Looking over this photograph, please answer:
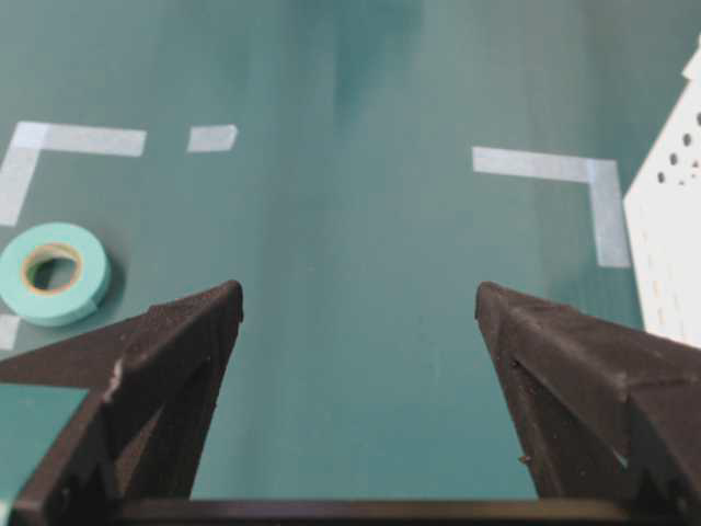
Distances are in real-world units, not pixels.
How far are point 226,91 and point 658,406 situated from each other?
0.391m

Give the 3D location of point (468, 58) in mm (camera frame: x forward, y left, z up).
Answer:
(463, -79, 140)

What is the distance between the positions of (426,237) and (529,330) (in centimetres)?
27.9

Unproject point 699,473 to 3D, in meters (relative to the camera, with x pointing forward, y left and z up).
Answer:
(0.078, -0.039, -0.022)

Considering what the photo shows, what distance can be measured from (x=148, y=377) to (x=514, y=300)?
69 millimetres

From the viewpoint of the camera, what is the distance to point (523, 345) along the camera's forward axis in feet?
0.415

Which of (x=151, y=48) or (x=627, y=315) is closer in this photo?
(x=627, y=315)

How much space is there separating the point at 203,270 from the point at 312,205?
0.236 ft

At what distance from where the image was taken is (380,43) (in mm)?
464

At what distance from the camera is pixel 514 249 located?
1.312 feet

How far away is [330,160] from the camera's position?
419 mm

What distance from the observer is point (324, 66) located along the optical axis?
0.452 metres

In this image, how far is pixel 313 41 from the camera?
46.1 cm

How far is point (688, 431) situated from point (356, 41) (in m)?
0.421

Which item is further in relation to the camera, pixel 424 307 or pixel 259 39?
pixel 259 39

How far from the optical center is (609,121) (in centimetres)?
44.7

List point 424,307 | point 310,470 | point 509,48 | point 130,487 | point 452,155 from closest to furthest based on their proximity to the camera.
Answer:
point 130,487 → point 310,470 → point 424,307 → point 452,155 → point 509,48

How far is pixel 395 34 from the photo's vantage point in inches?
18.45

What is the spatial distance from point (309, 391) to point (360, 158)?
146mm

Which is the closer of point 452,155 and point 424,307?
point 424,307

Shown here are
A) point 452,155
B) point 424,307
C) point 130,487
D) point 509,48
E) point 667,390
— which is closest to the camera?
point 667,390

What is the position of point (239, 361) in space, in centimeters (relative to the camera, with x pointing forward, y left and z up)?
(35.9, 5.4, -4.4)

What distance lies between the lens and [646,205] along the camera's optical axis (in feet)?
1.264
